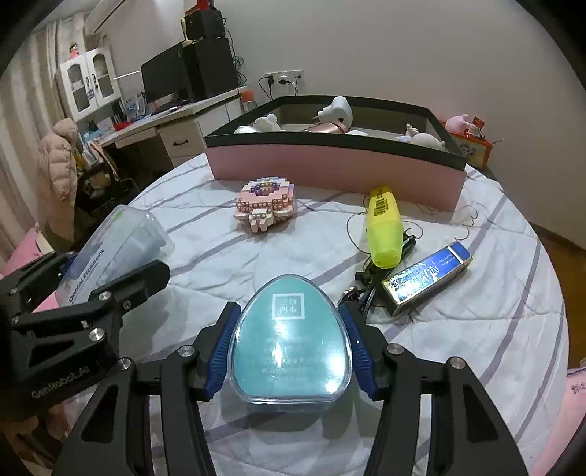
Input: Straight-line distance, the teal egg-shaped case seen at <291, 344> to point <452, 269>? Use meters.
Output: 0.114
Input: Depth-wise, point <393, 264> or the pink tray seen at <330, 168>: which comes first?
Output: point <393, 264>
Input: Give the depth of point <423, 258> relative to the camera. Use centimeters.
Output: 14.5
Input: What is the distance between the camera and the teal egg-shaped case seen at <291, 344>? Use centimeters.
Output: 9.0
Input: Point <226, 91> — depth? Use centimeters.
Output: 102.9
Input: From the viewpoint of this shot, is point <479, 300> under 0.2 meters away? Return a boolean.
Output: true
